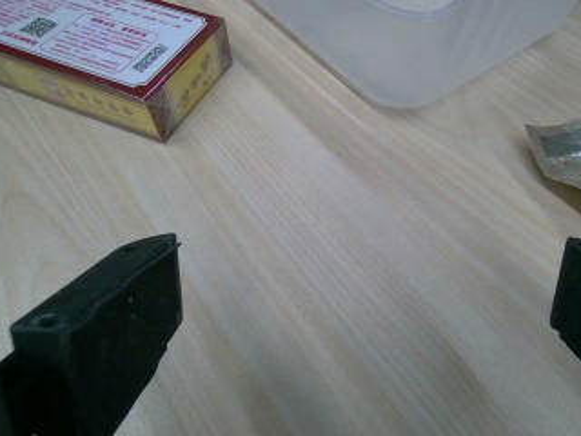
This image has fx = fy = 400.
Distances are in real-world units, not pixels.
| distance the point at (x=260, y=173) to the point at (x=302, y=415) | 0.089 m. |
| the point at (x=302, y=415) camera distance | 0.112 m. |
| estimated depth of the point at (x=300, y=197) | 0.153 m. |
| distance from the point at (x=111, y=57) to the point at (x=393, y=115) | 0.119 m. |
